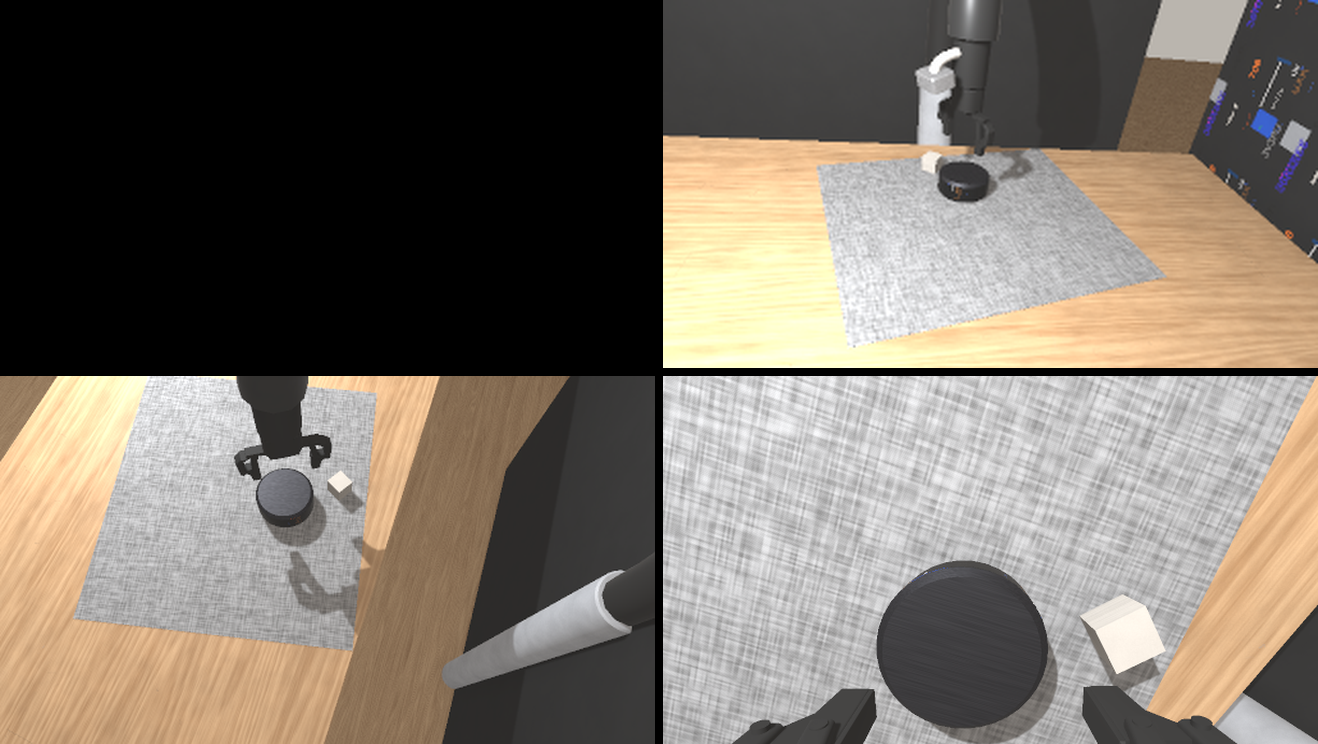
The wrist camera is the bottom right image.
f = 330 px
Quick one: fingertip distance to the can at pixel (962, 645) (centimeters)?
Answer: 5.0 cm
